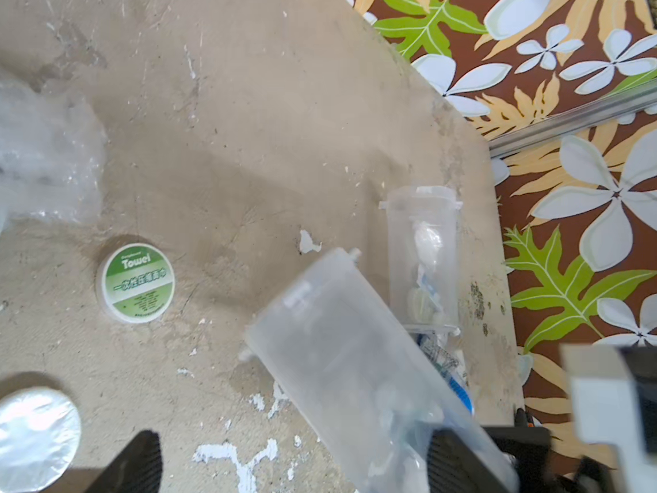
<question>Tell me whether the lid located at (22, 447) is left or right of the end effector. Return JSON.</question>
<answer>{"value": "left"}</answer>
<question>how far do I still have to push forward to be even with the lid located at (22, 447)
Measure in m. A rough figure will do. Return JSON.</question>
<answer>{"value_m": 0.06}</answer>
